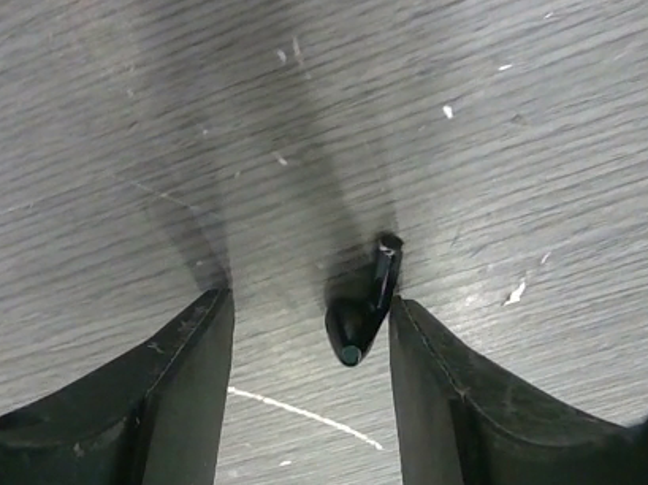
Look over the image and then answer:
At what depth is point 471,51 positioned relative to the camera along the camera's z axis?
0.11 m

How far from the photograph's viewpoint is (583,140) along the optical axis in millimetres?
129

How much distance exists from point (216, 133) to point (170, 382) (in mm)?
52

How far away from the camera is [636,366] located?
18.0 centimetres

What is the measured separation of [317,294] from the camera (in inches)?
5.94

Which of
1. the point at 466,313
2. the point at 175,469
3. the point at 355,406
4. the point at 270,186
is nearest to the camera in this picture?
the point at 175,469

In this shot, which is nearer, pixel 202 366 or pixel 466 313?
pixel 202 366

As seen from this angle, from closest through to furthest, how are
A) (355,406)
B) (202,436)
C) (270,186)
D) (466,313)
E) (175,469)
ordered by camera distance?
1. (175,469)
2. (202,436)
3. (270,186)
4. (466,313)
5. (355,406)

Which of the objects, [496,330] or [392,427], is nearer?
[496,330]

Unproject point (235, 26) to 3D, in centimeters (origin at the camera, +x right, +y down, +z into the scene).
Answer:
(-1.5, -3.8, 10.7)

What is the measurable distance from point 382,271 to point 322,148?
3.6 centimetres

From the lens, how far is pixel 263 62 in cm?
11.2

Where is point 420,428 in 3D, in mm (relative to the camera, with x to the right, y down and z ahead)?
(15, 30, 100)

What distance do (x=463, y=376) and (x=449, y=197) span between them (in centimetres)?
5.2

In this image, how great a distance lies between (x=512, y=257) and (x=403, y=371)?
0.150ft

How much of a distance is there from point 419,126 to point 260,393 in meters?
0.09

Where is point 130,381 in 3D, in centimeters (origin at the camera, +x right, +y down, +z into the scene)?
(-2.8, 2.0, 8.9)

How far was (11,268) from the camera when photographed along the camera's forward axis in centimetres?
13.8

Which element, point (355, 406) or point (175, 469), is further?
point (355, 406)

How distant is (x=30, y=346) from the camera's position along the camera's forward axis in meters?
0.15

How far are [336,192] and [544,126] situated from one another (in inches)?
1.75

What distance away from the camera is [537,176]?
13.4cm

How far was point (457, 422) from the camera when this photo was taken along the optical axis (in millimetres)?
76
